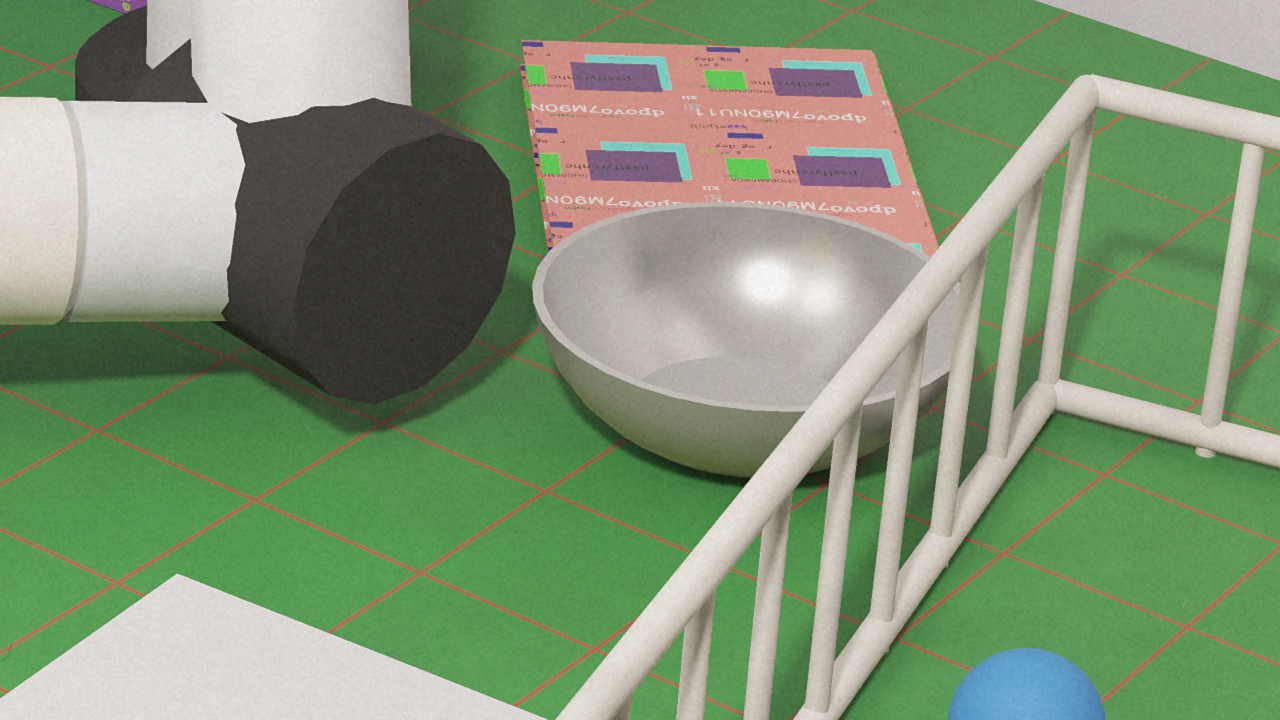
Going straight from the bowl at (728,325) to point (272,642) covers 0.243 meters.
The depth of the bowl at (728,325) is 1.229 meters.
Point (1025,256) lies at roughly 1.139 meters from the camera.
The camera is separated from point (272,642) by 1.033 meters.
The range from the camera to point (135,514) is 1.129 meters.
